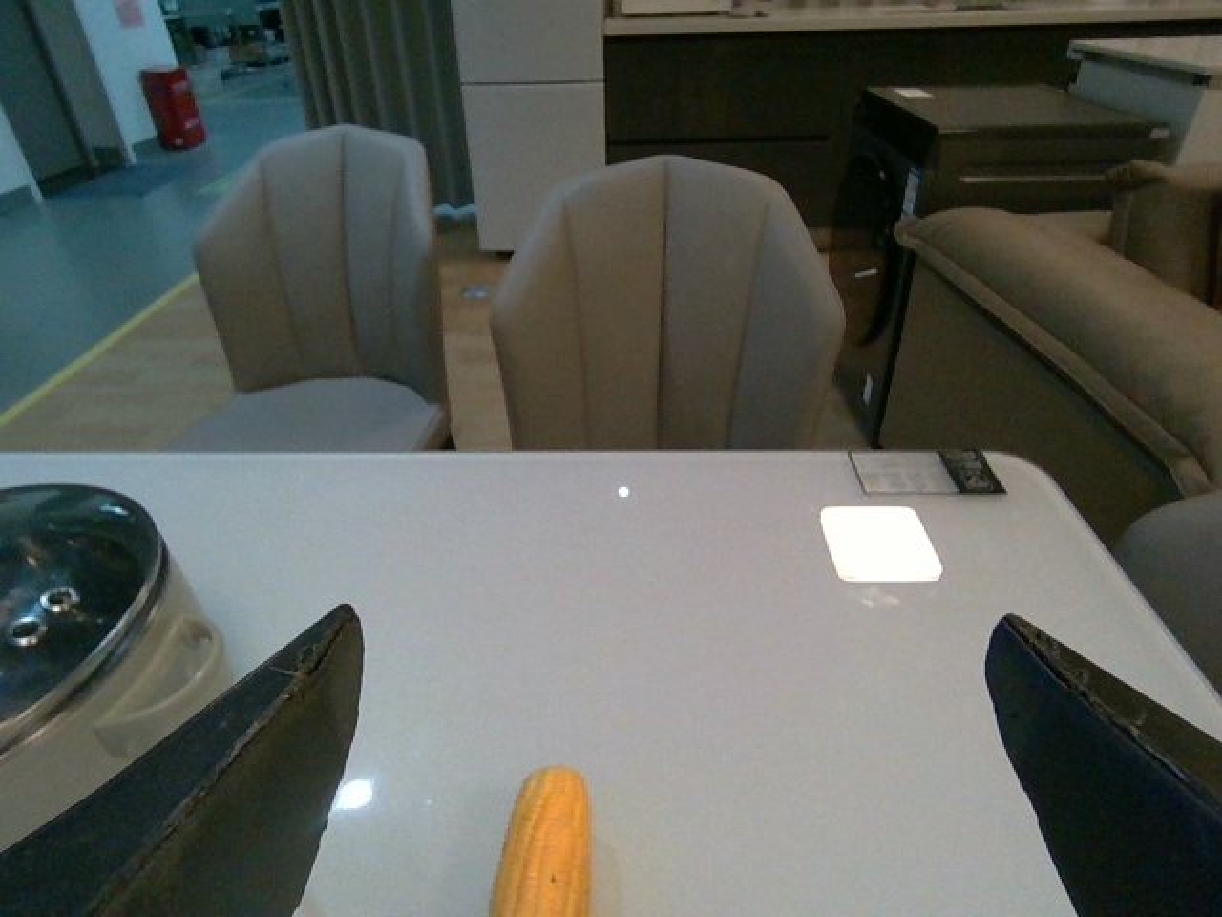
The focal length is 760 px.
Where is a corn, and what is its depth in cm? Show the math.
Position in the image: (545, 841)
Opposite edges: (505, 841), (590, 841)
Size in pixels = 590 - 505 = 85 px
Actual size ≈ 4.4 cm
Distance from the camera = focal length × actual size / size in pixels = 760 × 4.4 / 85 = 39.3 cm
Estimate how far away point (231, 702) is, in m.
0.08
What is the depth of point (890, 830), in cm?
44.6
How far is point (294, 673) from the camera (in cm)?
8.3
